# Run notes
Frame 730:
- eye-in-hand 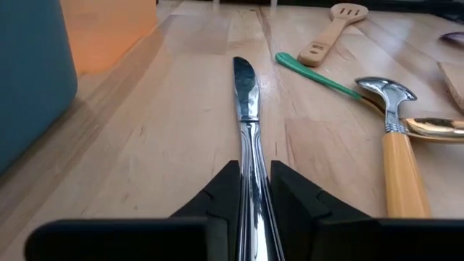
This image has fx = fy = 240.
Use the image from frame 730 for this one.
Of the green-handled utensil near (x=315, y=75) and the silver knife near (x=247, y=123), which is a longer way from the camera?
The green-handled utensil.
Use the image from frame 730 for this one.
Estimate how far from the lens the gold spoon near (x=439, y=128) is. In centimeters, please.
Approx. 15.2 cm.
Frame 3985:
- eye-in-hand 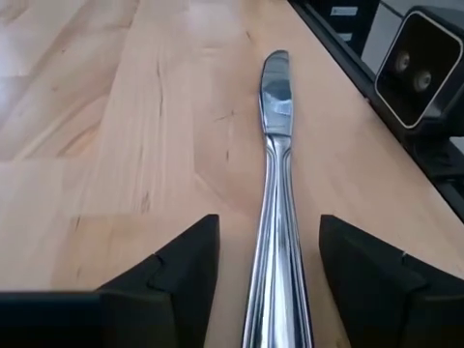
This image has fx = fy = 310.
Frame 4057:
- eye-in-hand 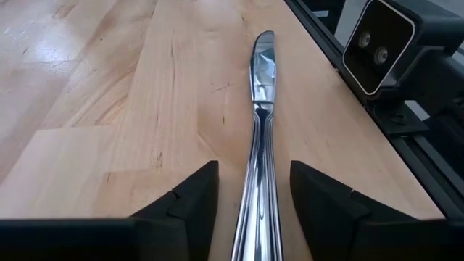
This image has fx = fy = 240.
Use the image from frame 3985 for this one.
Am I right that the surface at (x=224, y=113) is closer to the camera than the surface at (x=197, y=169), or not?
No.
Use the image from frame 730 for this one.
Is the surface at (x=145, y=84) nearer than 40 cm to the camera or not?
Yes.
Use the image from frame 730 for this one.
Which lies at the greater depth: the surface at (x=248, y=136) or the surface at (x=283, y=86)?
The surface at (x=283, y=86).
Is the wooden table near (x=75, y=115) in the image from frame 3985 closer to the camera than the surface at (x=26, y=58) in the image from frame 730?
No.
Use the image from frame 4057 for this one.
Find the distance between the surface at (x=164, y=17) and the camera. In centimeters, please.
Approx. 19.3 cm.
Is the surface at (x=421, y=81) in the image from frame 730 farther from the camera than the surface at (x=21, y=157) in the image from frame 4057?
Yes.
